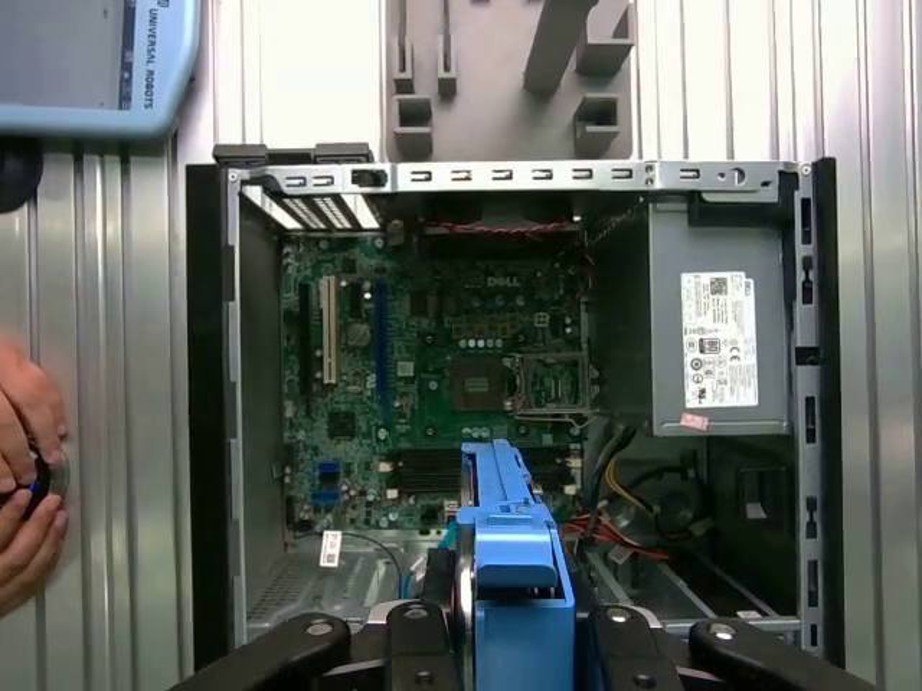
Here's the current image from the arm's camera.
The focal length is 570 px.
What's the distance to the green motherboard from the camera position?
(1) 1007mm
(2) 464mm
2
